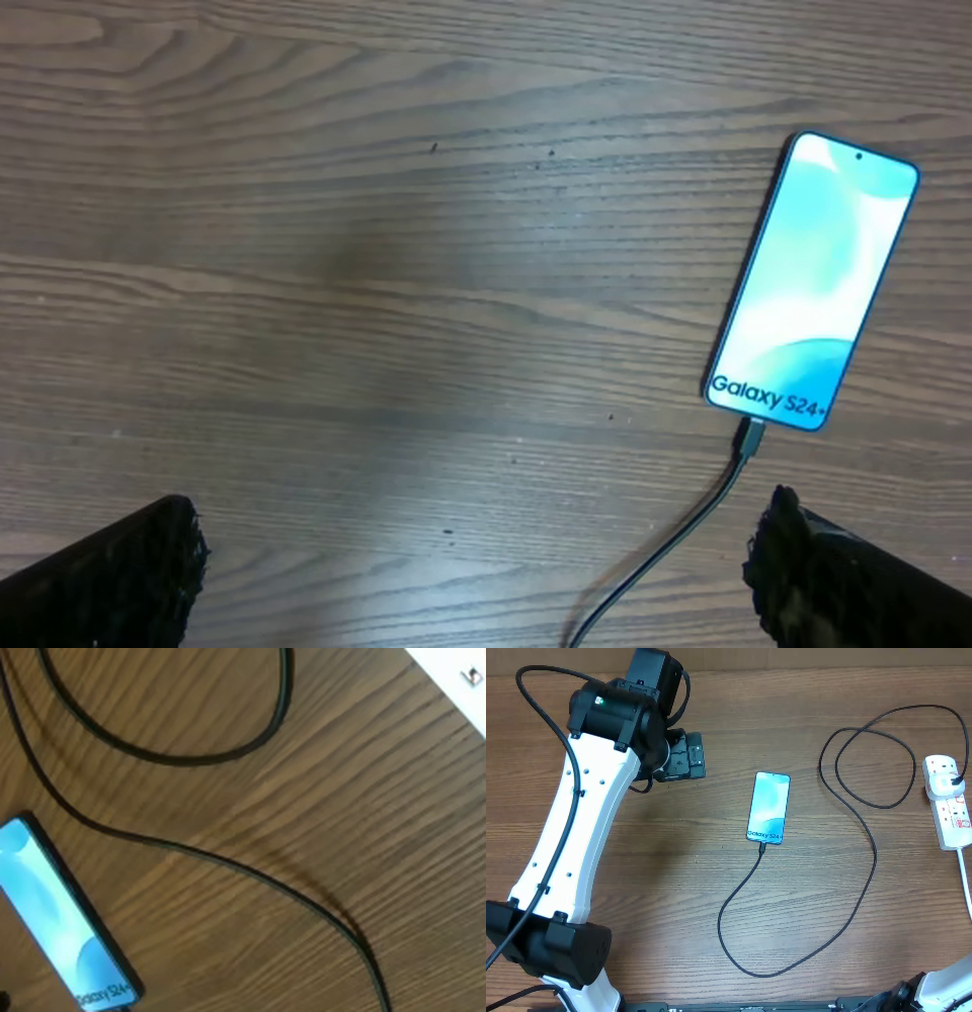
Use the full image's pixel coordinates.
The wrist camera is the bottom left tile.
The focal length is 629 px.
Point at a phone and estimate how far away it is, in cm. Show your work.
Position in the image: (56, 916)
Edges: (1, 826), (119, 1009)
Span in the image = sqrt((119 - 1)^2 + (1009 - 826)^2) = 218 px
Physical span ≈ 15.8 cm
Depth = focal length * physical span / span in the image = 629 * 15.8 / 218 = 45.6 cm
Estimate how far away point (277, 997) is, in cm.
38.9
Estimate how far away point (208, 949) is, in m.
0.402
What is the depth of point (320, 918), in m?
0.349
